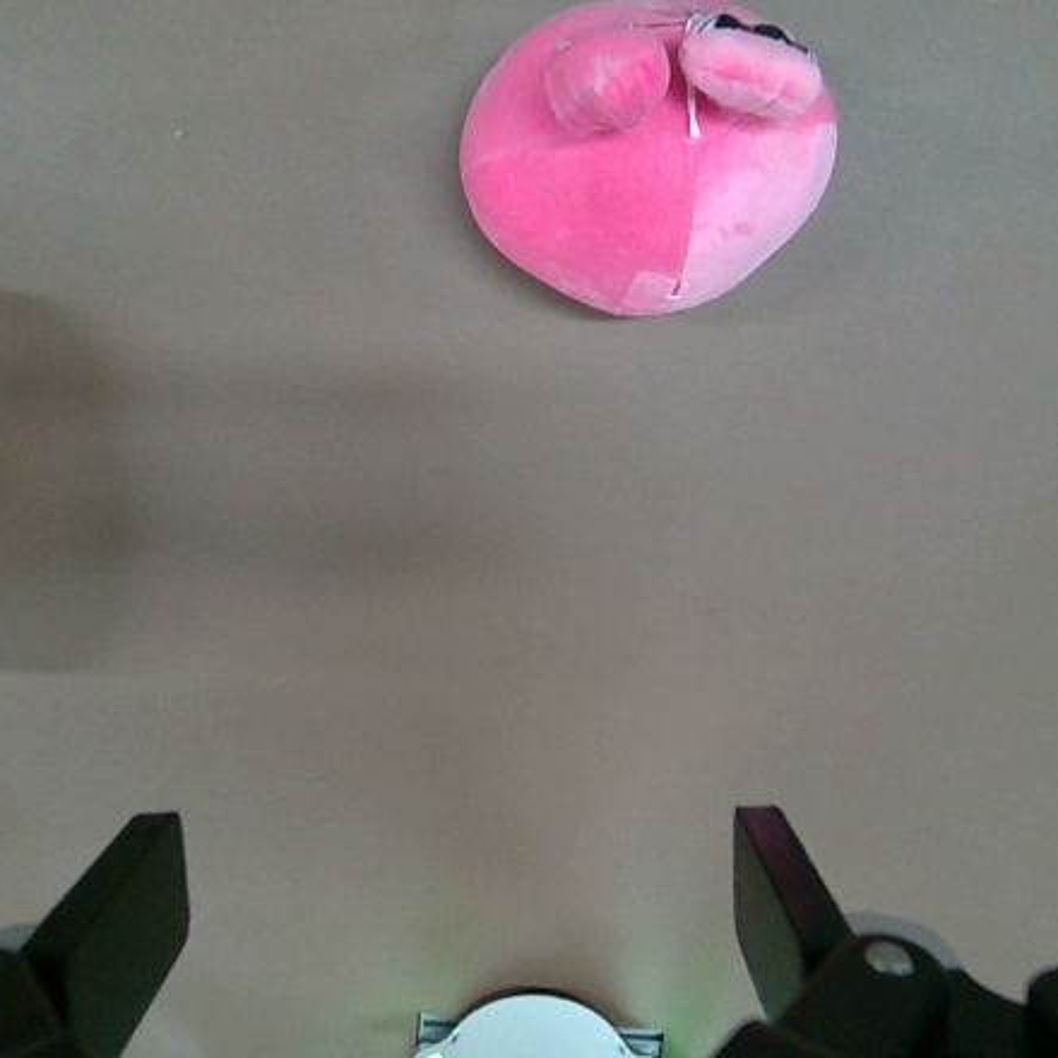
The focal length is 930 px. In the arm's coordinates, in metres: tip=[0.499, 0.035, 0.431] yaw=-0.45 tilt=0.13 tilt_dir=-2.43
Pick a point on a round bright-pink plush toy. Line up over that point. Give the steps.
Round bright-pink plush toy: pixel (648, 150)
Where the gripper would land: (534, 417)
Offset right in the image ≈ 0.055 m
Offset up in the image ≈ 0.143 m
Image right, in the arm's axes = (cos(yaw), sin(yaw)) = (cos(-0.45), sin(-0.45)) = (0.900, -0.435)
Image up, in the arm's axes = (-sin(yaw), cos(yaw)) = (0.435, 0.900)
Move = offset right × image right + offset up × image up = 0.055 × (0.900, -0.435) + 0.143 × (0.435, 0.900) = (0.112, 0.105) m
New position = tip + move = (0.499, 0.035) + (0.112, 0.105) = (0.611, 0.140) m
Length of the move = √(0.112² + 0.105²) = 0.154 m
Lined up before the move (within 0.02 m)? 0.154 ≥ 0.02, so no
